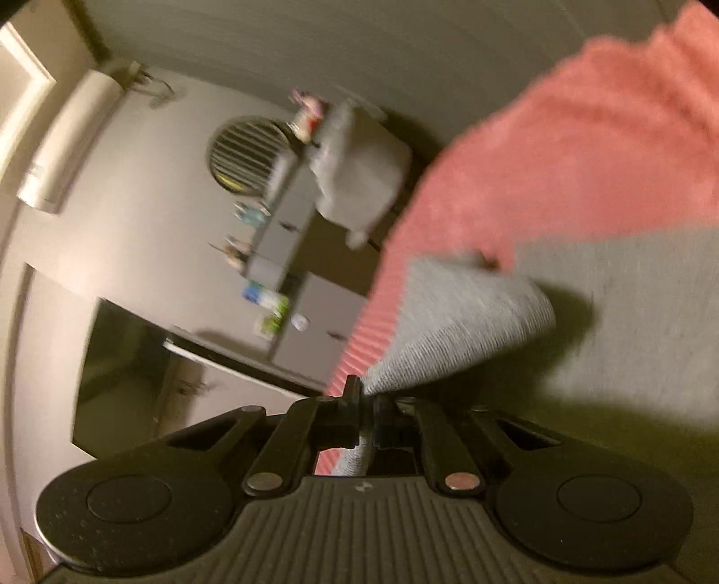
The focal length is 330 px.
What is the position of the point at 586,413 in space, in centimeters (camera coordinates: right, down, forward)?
(10.7, 5.3, 13.4)

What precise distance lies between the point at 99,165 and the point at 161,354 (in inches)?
45.77

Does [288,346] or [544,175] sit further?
[288,346]

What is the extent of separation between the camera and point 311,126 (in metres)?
1.471

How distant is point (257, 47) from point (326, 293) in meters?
1.117

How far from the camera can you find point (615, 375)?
0.126 m

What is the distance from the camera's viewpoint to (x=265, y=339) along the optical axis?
1.575m

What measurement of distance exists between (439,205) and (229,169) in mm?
1510

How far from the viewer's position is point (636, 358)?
11.9 centimetres

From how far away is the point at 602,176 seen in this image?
17.0 centimetres

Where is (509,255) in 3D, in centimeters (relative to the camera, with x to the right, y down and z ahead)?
(10.9, -3.9, 24.1)

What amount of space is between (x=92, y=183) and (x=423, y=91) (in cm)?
179.1

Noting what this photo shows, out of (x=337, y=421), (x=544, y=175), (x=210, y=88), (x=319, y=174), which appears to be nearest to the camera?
(x=337, y=421)

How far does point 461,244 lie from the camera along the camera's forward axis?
12.29 inches

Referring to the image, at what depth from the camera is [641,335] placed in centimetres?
12.0

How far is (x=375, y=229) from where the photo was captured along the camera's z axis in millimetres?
1340

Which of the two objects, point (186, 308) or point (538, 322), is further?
point (186, 308)

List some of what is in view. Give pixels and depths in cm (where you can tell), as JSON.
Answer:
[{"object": "bedspread", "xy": [584, 134], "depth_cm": 19.1}, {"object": "grey cloth", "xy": [472, 322]}]
